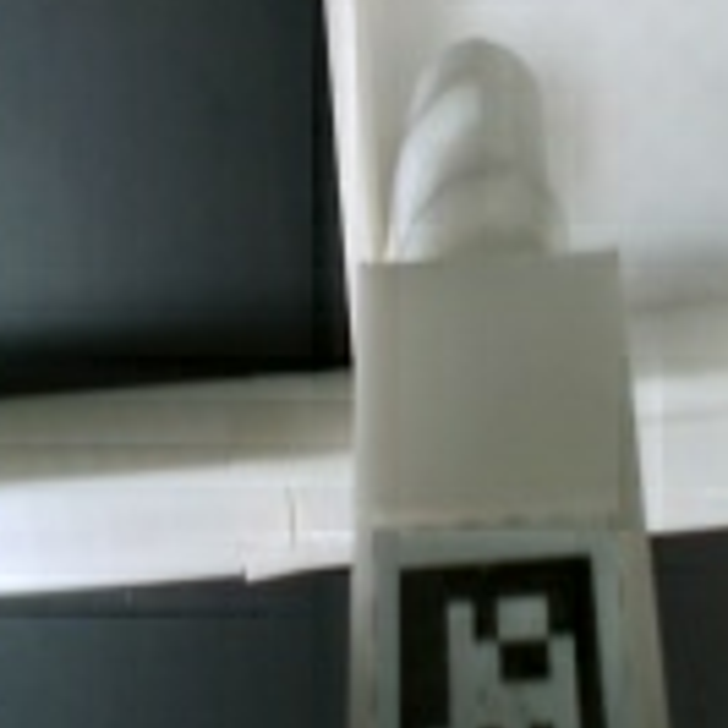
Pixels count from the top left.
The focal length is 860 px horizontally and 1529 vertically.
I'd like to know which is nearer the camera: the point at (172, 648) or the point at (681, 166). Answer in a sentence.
Of the point at (681, 166) and the point at (172, 648), the one nearer the lens is the point at (681, 166).
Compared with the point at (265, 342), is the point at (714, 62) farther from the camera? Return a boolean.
false
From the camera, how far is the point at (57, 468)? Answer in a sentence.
The estimated depth of the point at (57, 468) from the camera is 25.2 cm.
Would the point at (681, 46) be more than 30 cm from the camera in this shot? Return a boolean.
false
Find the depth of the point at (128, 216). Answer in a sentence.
In camera coordinates, the point at (128, 216) has a depth of 25.7 cm.
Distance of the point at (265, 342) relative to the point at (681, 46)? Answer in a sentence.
The segment joining the point at (681, 46) and the point at (265, 342) has a length of 12.8 cm.
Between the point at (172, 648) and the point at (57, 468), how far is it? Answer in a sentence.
The real-world distance between the point at (57, 468) and the point at (172, 648) is approximately 6.2 cm.
